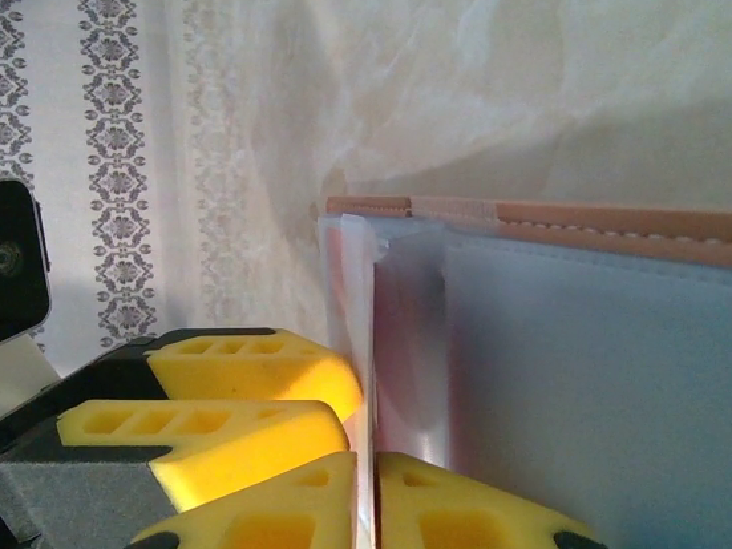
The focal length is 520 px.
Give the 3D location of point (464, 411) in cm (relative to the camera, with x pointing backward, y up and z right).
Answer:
(-10.1, -2.6, 1.9)

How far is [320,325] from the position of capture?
0.686 feet

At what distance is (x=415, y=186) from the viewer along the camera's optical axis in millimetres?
136

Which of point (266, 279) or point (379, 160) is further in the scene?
point (266, 279)

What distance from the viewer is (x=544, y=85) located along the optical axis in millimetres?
94

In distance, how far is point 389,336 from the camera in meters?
0.122

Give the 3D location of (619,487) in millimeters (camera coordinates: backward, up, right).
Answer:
(-67, -28, 33)

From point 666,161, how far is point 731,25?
0.058 feet

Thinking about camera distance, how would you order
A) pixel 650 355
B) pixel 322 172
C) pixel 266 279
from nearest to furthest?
pixel 650 355 → pixel 322 172 → pixel 266 279

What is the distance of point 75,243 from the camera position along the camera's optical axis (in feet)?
2.193

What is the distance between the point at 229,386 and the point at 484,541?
95 millimetres

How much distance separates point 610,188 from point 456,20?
57mm

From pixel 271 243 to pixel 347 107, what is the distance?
0.113m

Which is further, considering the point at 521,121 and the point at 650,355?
the point at 521,121

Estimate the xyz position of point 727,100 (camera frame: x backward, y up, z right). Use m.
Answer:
(-0.066, 0.022, 0.046)

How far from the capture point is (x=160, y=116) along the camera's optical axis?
0.720m

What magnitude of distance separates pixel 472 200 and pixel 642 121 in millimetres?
42

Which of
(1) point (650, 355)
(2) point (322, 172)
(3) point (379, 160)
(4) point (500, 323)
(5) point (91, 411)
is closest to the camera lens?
(1) point (650, 355)

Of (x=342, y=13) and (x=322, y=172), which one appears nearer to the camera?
(x=342, y=13)

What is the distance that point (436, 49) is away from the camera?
0.124m

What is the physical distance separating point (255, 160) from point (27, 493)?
21.3cm

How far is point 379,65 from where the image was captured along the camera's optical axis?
0.151 m

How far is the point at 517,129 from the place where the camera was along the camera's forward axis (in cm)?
10.1
